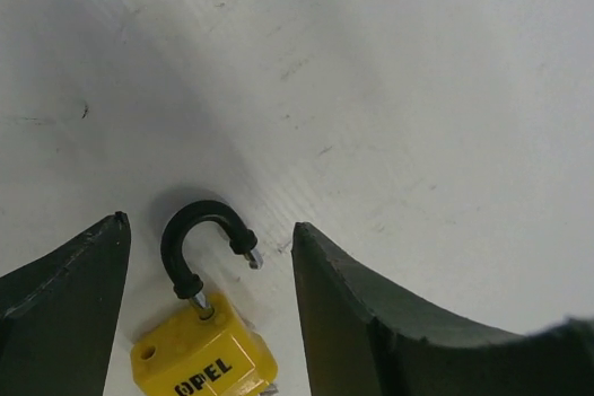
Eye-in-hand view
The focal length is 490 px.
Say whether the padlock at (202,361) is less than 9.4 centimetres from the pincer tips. Yes
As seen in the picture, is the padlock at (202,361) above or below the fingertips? Below
